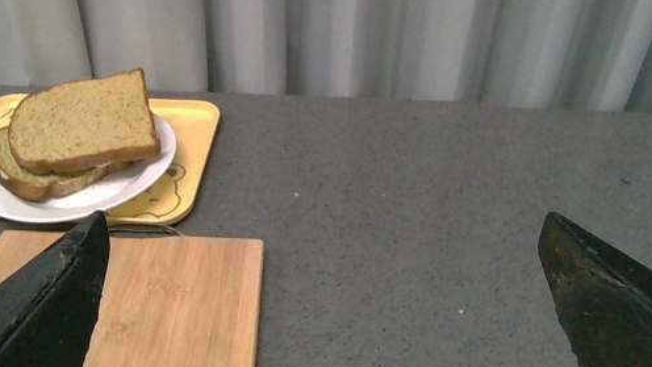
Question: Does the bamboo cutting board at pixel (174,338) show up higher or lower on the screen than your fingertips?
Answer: Lower

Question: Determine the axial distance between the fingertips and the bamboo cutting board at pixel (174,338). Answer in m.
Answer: 0.168 m

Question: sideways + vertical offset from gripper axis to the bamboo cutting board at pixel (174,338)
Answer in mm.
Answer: Left 78 mm / down 266 mm

